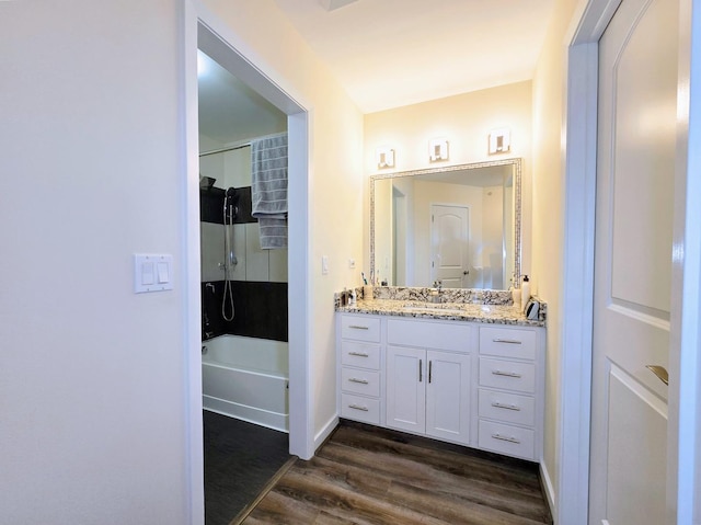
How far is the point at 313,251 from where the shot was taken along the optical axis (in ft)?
6.08

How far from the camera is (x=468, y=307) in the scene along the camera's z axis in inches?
85.8

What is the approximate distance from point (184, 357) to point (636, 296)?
1476 millimetres

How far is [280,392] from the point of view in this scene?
2160 millimetres

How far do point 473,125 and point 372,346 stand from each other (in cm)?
186

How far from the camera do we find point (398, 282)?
101 inches

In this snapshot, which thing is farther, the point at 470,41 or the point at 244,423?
the point at 244,423

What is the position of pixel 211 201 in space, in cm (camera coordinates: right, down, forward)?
(-148, -65, 313)

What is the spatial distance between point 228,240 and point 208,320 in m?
0.88

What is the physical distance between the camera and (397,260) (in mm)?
2574

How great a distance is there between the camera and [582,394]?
1.23 metres

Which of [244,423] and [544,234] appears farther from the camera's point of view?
[244,423]

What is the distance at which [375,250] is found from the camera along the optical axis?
8.59 feet

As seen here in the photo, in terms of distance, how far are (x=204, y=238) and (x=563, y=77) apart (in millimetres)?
3073

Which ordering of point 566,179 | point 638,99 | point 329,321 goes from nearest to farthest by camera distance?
point 638,99
point 566,179
point 329,321

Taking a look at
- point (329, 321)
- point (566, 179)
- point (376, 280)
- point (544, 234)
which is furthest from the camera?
point (376, 280)

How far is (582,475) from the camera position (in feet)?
4.05

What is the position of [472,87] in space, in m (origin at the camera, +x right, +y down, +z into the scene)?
(0.92, -1.32, 2.22)

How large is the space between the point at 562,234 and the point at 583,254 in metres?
0.11

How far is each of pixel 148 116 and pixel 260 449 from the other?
196 cm

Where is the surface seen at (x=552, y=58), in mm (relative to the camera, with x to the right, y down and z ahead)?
(1050, -1059, 1528)

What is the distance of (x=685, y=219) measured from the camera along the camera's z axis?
1.68 feet

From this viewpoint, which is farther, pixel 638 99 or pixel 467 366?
pixel 467 366
